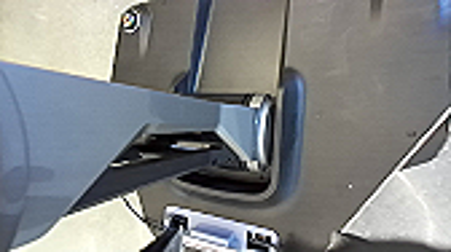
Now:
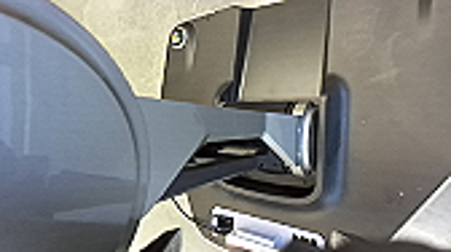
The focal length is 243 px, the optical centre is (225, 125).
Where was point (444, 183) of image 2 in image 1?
[390, 175]
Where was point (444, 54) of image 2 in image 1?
[392, 52]
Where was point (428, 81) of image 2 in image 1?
[377, 77]
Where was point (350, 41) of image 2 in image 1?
[307, 34]
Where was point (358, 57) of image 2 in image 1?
[314, 51]
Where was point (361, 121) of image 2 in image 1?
[315, 116]
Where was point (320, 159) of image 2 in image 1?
[276, 154]
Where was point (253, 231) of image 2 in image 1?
[209, 231]
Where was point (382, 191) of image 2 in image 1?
[333, 186]
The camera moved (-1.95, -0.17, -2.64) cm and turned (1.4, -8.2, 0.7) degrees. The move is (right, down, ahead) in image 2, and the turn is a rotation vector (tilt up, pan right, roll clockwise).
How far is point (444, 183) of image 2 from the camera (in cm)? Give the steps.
In image 1: (390, 175)
Lens distortion: small
Corrected for the turn = (390, 175) rotated by (-1.4, 8.2, -0.7) degrees = (449, 185)
Disparity in x = 449 - 444 = 5 px, too small to triangulate
Depth ≈ 32.0 cm
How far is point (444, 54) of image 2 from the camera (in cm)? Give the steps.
In image 1: (392, 52)
Lens distortion: small
Corrected for the turn = (392, 52) rotated by (-1.4, 8.2, -0.7) degrees = (447, 48)
Disparity in y = 48 - 54 = -6 px, too small to triangulate
Depth ≈ 33.9 cm
